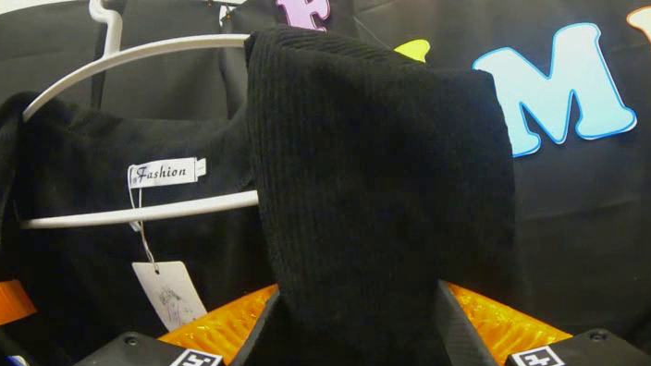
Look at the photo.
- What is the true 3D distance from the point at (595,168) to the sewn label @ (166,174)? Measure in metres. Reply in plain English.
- The direct distance between the point at (595,168) and the sewn label @ (166,174) works out to 0.684 m.
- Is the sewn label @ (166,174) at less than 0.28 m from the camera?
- yes
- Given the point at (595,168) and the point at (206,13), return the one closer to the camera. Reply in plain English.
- From the camera's viewpoint, the closer of the point at (595,168) and the point at (206,13) is the point at (595,168).
